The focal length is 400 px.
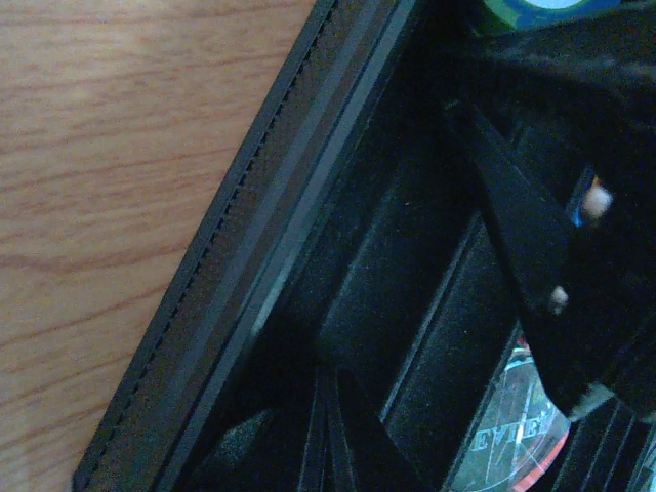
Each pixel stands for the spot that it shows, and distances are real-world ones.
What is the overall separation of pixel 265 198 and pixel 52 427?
0.187 ft

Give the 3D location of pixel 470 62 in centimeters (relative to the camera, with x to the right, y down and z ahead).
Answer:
(2.7, -3.5, 7.4)

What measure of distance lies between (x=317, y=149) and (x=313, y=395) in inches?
1.79

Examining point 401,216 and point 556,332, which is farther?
point 401,216

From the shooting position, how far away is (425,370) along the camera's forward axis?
0.114 meters

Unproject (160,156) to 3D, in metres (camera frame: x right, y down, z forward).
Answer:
(-0.030, -0.017, 0.073)

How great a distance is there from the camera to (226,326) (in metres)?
0.060

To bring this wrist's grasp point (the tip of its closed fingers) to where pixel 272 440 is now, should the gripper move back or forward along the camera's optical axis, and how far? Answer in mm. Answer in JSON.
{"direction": "back", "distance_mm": 35}

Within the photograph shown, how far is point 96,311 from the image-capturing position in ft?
0.237

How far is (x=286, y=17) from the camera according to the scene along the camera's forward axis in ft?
0.267

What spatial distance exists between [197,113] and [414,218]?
0.060 metres

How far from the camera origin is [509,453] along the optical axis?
0.143 metres

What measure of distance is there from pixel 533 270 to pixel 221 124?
0.215 ft

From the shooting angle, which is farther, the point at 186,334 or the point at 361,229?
the point at 361,229

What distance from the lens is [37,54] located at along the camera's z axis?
6.0 centimetres

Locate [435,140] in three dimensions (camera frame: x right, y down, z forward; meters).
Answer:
(0.029, -0.028, 0.106)

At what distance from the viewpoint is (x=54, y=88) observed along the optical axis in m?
0.062

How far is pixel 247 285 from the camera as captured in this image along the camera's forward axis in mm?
60

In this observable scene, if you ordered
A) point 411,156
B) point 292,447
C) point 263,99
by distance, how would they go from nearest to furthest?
point 292,447 < point 263,99 < point 411,156

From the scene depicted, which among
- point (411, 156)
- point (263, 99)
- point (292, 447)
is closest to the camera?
point (292, 447)

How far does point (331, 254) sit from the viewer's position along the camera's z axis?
9.7 centimetres

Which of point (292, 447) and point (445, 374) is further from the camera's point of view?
point (445, 374)

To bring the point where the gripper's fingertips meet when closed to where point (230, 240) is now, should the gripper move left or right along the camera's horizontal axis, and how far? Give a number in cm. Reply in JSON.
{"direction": "left", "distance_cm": 1.7}

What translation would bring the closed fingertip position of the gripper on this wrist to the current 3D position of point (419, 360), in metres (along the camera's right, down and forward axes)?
(0.026, -0.003, 0.019)

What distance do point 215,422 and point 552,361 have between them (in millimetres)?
58

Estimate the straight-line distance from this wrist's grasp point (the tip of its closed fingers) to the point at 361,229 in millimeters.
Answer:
40

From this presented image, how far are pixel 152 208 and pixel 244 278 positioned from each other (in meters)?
0.026
